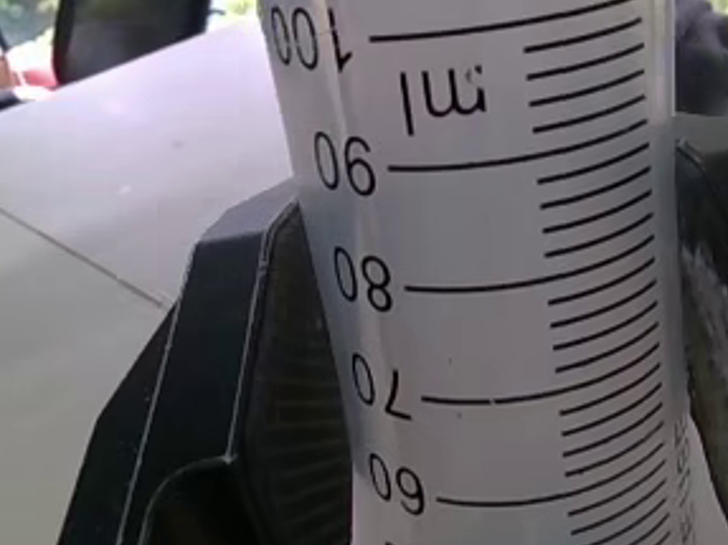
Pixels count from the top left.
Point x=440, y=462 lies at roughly 0.090 meters from the camera.
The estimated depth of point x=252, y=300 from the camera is 0.078 meters.
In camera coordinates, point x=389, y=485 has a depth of 0.094 meters.
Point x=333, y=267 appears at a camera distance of 0.086 meters.
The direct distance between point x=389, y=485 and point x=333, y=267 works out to 0.022 meters.
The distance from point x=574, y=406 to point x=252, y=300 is 0.029 meters.
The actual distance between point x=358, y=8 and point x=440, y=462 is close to 0.040 meters.
